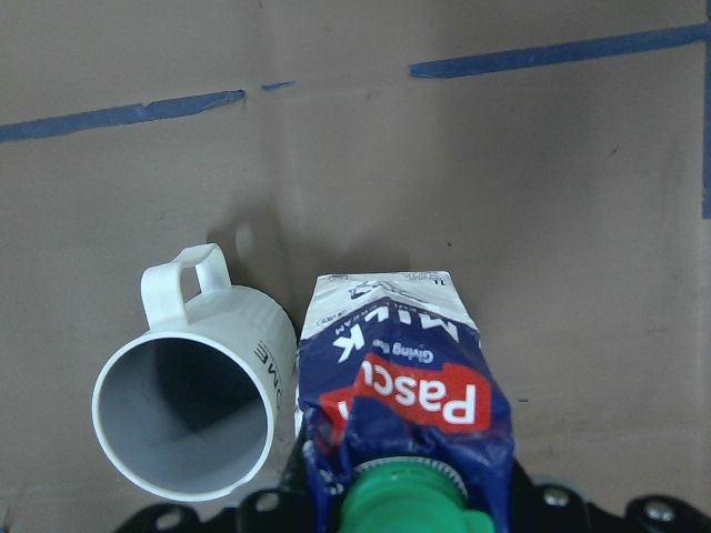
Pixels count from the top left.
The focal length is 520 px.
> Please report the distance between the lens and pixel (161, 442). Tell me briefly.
Depth: 10.4 inches.
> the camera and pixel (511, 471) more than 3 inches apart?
yep
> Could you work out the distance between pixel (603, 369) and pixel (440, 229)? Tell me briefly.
approx 5.4 inches
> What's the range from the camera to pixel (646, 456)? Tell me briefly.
About 13.4 inches.
